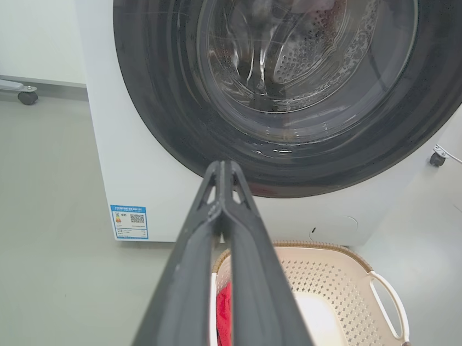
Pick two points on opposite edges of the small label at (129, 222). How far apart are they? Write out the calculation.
Physical size: about 7.4 cm
Endpoints: (113, 222), (146, 222)
Apparent size = 146 - 113 = 33 px
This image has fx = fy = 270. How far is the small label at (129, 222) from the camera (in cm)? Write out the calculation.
Depth = focal length * physical size / apparent size = 270 * 7.4 / 33 = 60.5 cm
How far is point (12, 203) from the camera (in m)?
0.615
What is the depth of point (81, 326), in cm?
45.0
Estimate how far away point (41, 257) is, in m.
0.532
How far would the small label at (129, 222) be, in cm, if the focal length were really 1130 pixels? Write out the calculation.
Depth = focal length * physical size / apparent size = 1130 * 7.4 / 33 = 253.4 cm
